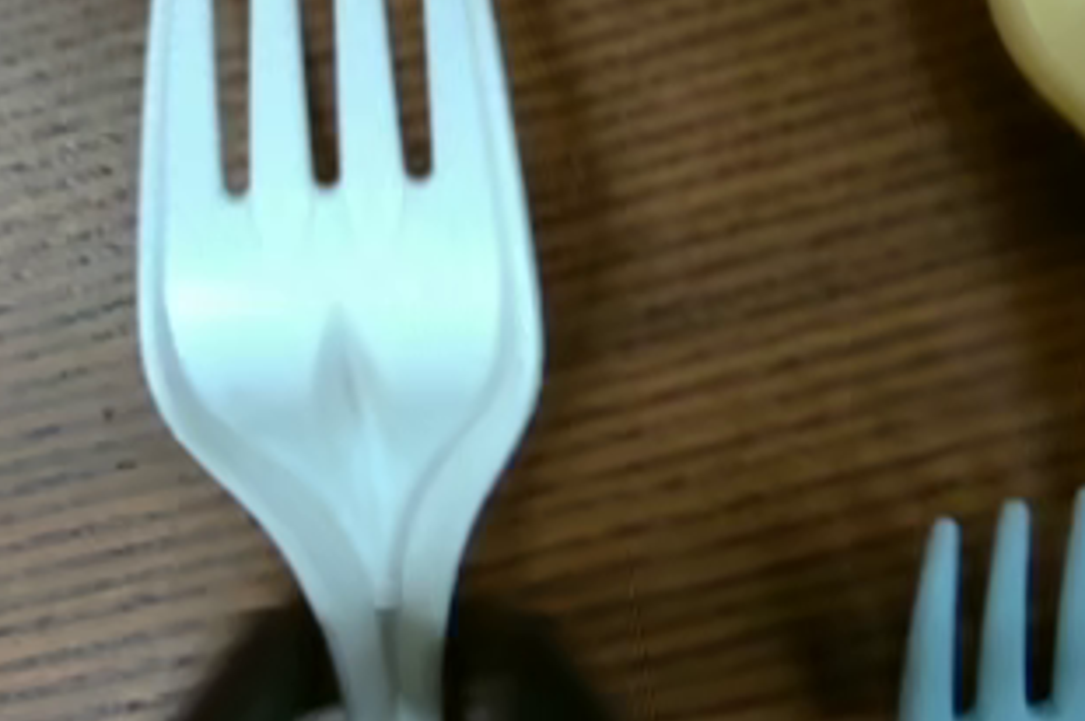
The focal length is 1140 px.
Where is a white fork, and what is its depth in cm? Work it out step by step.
Pixel: (337, 295)
Edges: (141, 323), (540, 323)
Apparent size = 540 − 141 = 399 px
True size ≈ 3.1 cm
Distance from the camera = focal length × true size ÷ apparent size = 1140 × 3.1 ÷ 399 = 8.9 cm
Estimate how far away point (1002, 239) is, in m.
0.09
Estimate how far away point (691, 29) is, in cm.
8.9
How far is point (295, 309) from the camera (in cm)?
8.7
